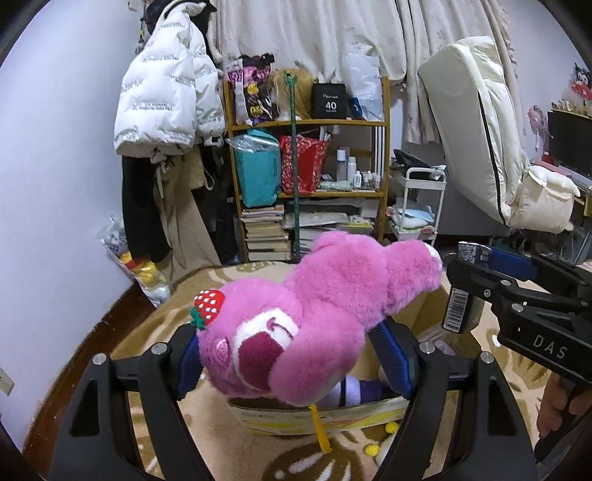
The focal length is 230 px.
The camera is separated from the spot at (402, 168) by 812mm.
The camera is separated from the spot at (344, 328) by 74mm.
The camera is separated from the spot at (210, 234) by 1053mm.
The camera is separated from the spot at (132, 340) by 345mm.
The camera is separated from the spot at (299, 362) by 66mm.
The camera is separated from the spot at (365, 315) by 78mm.
